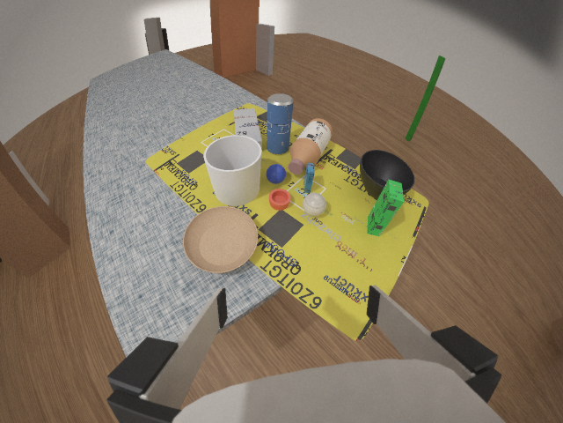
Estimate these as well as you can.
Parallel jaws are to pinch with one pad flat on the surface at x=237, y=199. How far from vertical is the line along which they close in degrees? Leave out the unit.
87
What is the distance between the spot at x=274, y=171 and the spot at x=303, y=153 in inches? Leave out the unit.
2.8
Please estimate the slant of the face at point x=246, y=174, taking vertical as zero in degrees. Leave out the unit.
3
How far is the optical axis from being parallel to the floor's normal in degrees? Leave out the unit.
37
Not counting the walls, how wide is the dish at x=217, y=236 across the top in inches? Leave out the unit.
4.7
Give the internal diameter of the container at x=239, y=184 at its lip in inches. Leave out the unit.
3.7
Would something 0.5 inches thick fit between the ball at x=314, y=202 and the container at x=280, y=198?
Yes
